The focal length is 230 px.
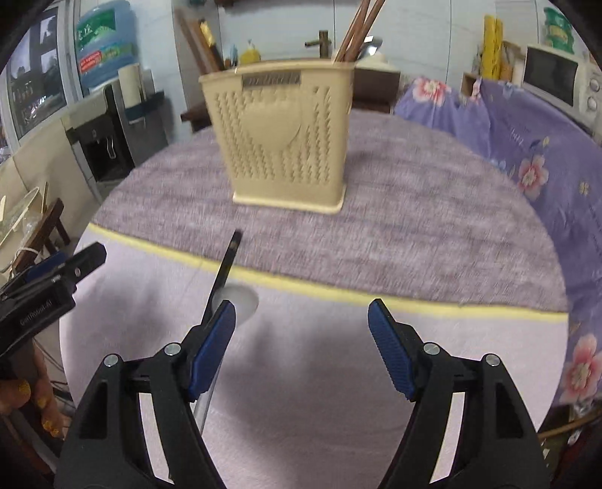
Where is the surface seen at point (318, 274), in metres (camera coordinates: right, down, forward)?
(0.014, 0.027, 0.196)

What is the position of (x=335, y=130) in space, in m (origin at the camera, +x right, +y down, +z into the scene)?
(0.029, -0.095, 0.179)

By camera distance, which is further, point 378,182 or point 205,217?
point 378,182

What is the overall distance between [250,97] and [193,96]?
901 millimetres

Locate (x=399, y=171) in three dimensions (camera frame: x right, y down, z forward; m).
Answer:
(0.142, -0.103, 0.305)

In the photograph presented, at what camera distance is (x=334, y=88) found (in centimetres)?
14.9

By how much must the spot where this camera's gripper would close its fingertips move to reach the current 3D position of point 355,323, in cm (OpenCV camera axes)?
(3.9, 2.4, 3.4)

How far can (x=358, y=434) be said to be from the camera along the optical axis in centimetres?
10.6

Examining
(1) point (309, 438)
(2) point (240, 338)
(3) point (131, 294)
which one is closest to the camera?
(1) point (309, 438)

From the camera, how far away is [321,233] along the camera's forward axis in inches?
8.98

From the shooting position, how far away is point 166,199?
29.0 centimetres

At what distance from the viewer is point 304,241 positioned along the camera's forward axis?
22.2 centimetres

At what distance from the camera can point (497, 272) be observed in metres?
0.17

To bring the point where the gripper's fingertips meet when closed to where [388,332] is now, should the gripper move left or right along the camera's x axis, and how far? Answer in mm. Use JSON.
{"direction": "right", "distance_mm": 36}

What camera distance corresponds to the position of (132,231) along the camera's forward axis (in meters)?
0.25

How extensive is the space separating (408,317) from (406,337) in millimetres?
93

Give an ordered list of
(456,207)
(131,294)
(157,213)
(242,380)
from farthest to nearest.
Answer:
1. (157,213)
2. (456,207)
3. (131,294)
4. (242,380)

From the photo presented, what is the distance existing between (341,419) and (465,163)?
436 mm

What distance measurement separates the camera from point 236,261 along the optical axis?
20.8 centimetres

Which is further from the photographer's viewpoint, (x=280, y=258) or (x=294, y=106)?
(x=280, y=258)

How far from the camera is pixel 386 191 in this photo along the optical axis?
0.27 meters

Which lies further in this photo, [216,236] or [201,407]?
[216,236]

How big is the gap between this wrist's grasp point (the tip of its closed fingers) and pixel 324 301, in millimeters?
52

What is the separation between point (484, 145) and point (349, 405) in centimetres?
94.0

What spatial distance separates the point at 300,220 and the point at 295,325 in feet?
0.38

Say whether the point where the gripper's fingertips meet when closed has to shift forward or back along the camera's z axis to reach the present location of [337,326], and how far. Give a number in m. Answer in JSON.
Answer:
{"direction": "forward", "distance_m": 0.033}

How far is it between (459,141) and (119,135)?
1.07m
